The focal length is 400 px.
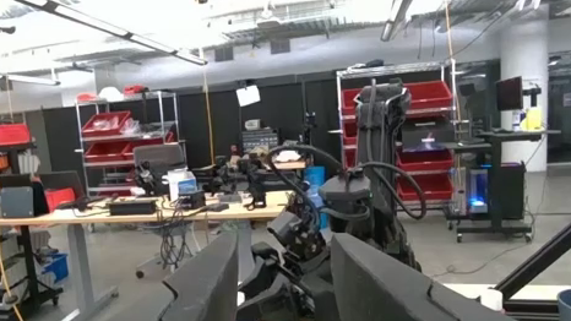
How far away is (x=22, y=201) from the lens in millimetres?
2287

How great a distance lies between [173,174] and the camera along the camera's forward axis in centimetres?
249.0

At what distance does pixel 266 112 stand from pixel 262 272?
14.615ft

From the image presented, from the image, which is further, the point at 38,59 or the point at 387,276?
the point at 38,59

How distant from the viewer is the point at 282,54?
5.21m

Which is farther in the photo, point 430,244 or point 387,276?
point 430,244

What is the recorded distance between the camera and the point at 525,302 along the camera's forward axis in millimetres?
719

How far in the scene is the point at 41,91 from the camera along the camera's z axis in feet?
16.88

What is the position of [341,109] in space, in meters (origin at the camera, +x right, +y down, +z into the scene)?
(0.633, -0.585, 4.744)

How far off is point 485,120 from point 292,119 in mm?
2114

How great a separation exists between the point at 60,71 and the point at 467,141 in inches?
199.82

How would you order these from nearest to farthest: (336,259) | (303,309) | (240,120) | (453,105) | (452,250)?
1. (336,259)
2. (303,309)
3. (452,250)
4. (453,105)
5. (240,120)

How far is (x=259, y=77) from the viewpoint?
203.55 inches

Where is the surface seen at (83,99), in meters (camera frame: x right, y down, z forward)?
(-2.636, -0.794, 5.000)

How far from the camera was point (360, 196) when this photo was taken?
480 millimetres

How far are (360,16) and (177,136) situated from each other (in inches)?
106.59

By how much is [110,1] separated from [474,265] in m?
4.17

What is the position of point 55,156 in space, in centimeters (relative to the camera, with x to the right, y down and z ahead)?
(-306.2, -6.1, 501.9)

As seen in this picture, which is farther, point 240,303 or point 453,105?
point 453,105

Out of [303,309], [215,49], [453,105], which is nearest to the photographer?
[303,309]

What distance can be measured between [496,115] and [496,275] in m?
1.95

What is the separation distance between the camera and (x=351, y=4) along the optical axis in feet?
16.46

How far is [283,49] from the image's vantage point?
5.23 metres
